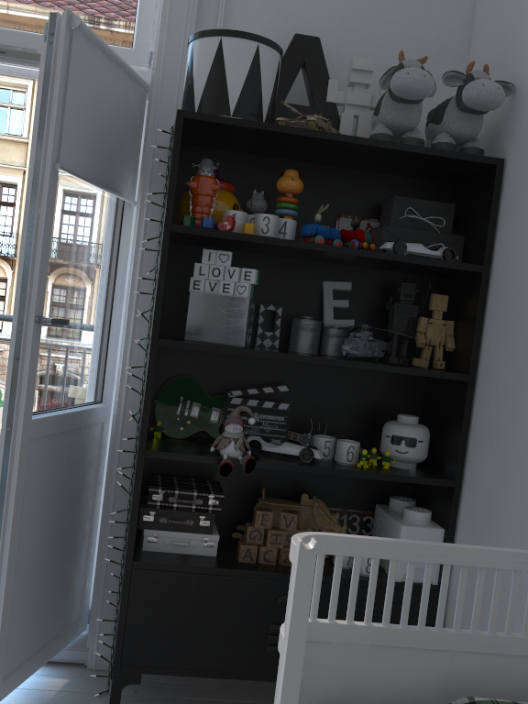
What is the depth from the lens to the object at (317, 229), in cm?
232.0
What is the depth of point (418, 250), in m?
2.29
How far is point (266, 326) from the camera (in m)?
2.48
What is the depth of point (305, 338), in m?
2.43
